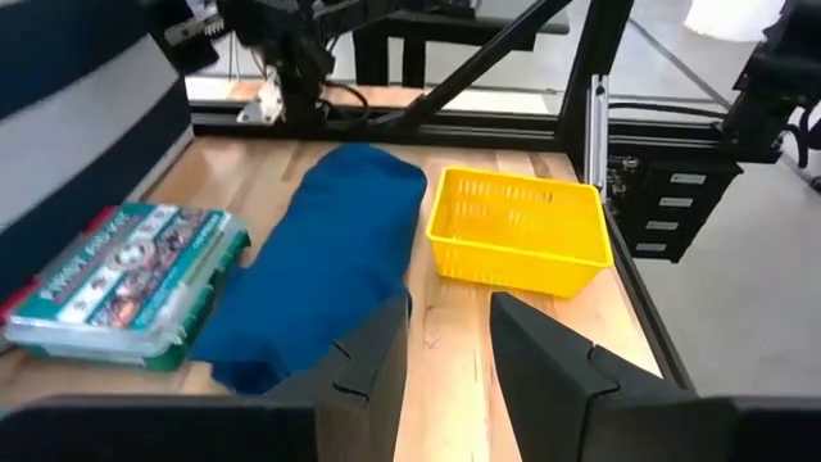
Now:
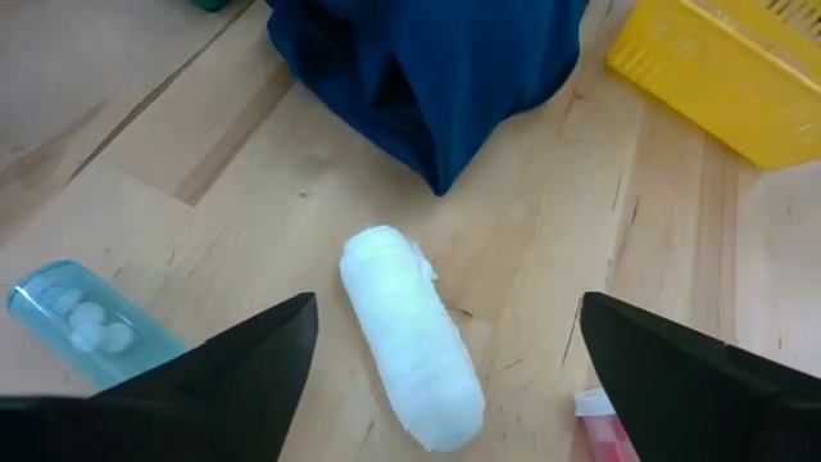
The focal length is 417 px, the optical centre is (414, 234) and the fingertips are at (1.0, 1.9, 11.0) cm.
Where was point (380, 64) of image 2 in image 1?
[284, 372]
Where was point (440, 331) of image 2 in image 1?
out of view
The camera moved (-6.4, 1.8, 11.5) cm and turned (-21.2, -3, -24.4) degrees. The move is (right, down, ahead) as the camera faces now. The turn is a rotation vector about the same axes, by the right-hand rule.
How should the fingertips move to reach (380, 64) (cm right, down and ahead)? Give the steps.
In image 1: (284, 372)
Lens distortion: small
Without the rotation = (284, 372) rotated by (21.2, 3, 24.4) degrees = (299, 159)
Disparity in y = 159 − 64 = 95 px
Pixels from centre = 159 − 234 = -75 px
Depth = (focal length × move down − pixels from centre × move ahead) / disparity = (417 × 1.8 − (-75) × 11.5) / 95 = (750.6 − (-862.5)) / 95 = 1613.1 / 95 = 17.0 cm
Right of the camera = (x − centre x) × depth / focal length = (380 − 414) × 17.0 / 417 = -1.4 cm
Down from the camera = (y − centre y) × depth / focal length = (64 − 234) × 17.0 / 417 = -6.9 cm
Offset = (right, down, depth) − fingertips = (-1.4, -6.9, 17.0) − (1.0, 1.9, 11.0) = (-2.4, -8.8, 6.0) cm
Between the fingers? no
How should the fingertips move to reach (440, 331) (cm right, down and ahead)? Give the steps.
In image 1: out of view, so can't triangulate
Depth ≈ 14.4 cm
Right of the camera = (x − centre x) × depth / focal length = (440 − 414) × 14.4 / 417 = 0.9 cm
Down from the camera = (y − centre y) × depth / focal length = (331 − 234) × 14.4 / 417 = 3.3 cm
Offset = (right, down, depth) − fingertips = (0.9, 3.3, 14.4) − (1.0, 1.9, 11.0) = (-0.1, 1.4, 3.4) cm
Between the fingers? no
